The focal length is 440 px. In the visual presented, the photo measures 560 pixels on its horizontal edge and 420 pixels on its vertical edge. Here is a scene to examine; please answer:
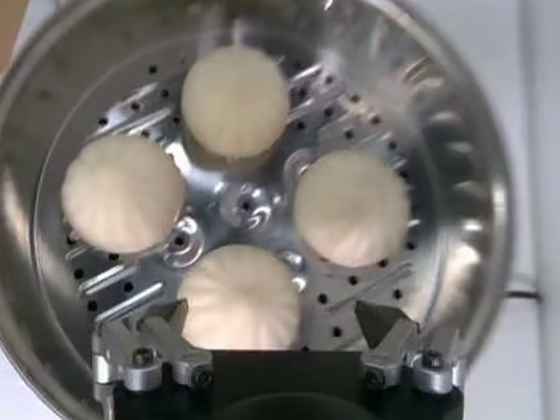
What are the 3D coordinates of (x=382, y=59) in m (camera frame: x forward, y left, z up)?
(0.308, -0.070, 0.103)

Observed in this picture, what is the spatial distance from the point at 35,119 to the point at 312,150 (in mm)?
185

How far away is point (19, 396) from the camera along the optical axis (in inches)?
15.15

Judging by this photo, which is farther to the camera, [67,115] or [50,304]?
[67,115]

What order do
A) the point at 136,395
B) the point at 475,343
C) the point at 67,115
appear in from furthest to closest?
the point at 67,115
the point at 475,343
the point at 136,395

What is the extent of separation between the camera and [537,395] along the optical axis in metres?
0.462

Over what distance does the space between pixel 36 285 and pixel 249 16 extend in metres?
0.234

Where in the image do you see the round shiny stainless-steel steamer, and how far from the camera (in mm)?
(448, 212), 288 mm

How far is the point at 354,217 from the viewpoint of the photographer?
282 millimetres

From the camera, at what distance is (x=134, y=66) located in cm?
31.6

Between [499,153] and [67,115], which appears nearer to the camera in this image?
[499,153]

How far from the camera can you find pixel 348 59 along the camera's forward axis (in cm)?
32.5

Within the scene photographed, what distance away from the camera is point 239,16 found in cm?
32.3

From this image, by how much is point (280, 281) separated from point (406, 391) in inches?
5.05

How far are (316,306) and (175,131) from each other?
0.517 feet

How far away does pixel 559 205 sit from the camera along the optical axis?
48.6 centimetres

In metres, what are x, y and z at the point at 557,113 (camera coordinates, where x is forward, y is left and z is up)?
(0.511, -0.309, 0.108)

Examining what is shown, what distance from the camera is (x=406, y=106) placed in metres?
0.307
